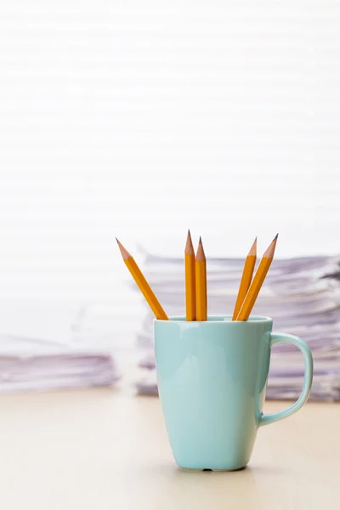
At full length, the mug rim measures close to 8.6 centimetres.
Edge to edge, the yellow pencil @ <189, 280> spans 0.6 centimetres.
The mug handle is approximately 3.7 centimetres in width.
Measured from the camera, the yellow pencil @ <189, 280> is 81.7 centimetres away.
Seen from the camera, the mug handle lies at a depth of 83.2 centimetres.
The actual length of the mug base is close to 4.5 centimetres.
